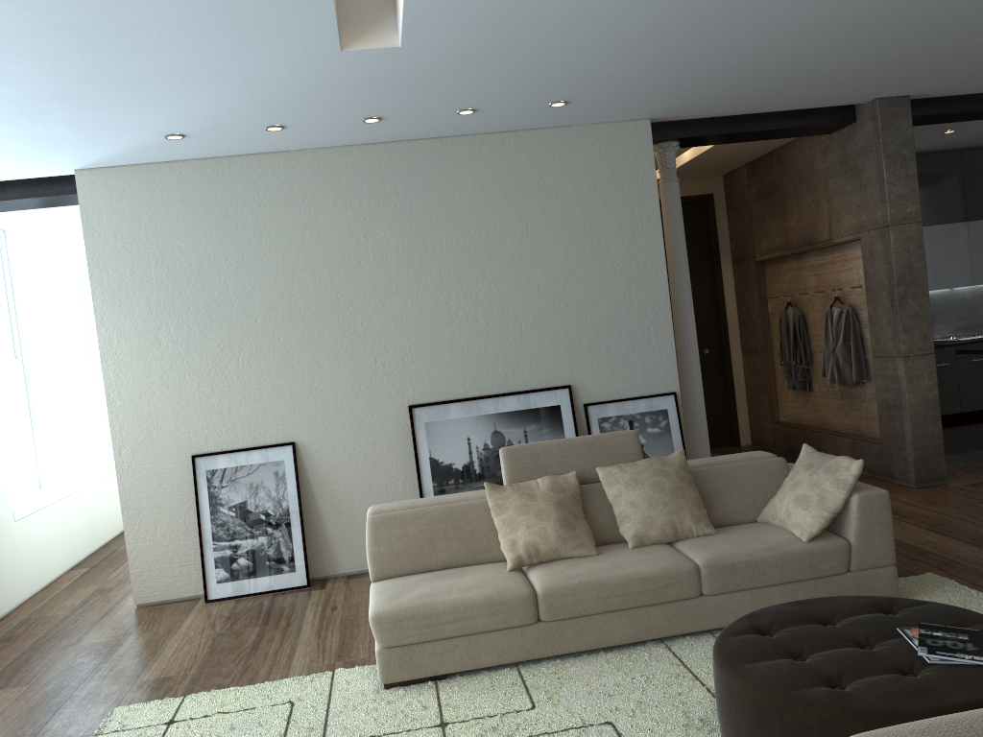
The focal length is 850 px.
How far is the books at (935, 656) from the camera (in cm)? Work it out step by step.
Edge pixels: (896, 628), (982, 664)
Actual size ≈ 31.0 cm
Apparent size = √((982 - 896)² + (664 - 628)²) = 93 px
Distance from the camera = focal length × actual size / apparent size = 850 × 31.0 / 93 = 283.3 cm
